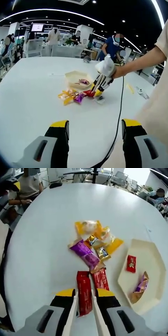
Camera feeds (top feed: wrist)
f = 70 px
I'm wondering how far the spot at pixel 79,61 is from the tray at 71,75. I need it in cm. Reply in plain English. A straight line from the tray at 71,75 to the spot at pixel 79,61 would be 54.3 centimeters long.
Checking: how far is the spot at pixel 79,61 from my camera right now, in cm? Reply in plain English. The estimated depth of the spot at pixel 79,61 from the camera is 104.5 centimeters.
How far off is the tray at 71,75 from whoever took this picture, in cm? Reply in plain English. The range from the camera to the tray at 71,75 is 57.3 centimeters.
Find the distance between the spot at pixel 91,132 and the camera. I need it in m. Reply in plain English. The estimated depth of the spot at pixel 91,132 from the camera is 0.234 meters.
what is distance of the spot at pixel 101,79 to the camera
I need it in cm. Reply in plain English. Looking through the camera, the spot at pixel 101,79 is about 36.7 centimeters away.
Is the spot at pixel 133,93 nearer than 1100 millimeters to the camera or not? yes
